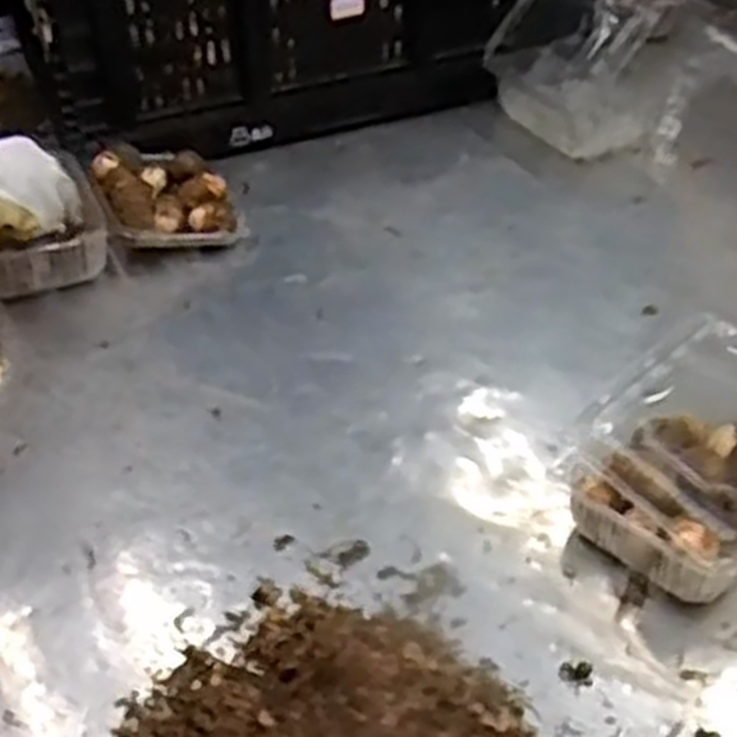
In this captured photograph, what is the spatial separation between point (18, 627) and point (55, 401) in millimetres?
226

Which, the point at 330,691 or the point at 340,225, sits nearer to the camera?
the point at 330,691

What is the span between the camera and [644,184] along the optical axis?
1.080 meters

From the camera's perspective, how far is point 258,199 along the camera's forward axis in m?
1.046

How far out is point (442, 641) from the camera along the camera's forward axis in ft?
2.113

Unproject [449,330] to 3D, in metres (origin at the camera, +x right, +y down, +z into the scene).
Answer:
(0.066, -0.031, 0.905)

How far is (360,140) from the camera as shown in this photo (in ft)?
3.709

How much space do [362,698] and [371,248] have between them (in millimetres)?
491

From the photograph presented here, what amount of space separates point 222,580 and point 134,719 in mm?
118

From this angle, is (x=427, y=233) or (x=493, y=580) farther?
(x=427, y=233)

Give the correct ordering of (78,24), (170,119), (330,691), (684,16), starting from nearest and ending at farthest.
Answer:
(330,691), (78,24), (170,119), (684,16)

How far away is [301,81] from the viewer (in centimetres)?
110.6

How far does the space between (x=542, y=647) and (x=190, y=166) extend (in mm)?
570

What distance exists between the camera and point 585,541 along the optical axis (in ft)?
2.362

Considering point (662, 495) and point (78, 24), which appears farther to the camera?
point (78, 24)

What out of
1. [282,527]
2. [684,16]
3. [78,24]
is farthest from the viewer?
[684,16]

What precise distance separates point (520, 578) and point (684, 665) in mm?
110

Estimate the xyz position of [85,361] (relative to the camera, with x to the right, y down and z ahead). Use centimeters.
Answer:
(-23.0, -0.6, 87.5)

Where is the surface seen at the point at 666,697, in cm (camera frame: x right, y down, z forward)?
(17.0, 18.8, 63.5)

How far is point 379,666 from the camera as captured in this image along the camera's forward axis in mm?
608

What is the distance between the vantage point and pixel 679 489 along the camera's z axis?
2.218 ft

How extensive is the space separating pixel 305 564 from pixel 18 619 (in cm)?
18.5

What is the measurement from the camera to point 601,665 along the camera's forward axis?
0.648 m
